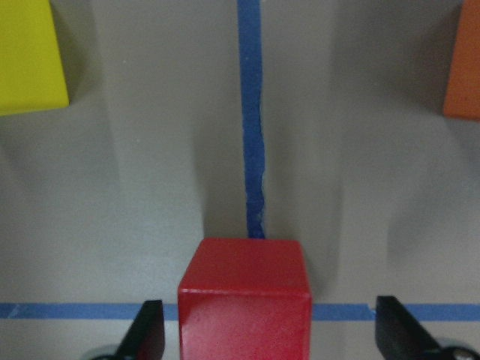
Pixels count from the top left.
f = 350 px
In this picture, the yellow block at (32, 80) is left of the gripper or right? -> left
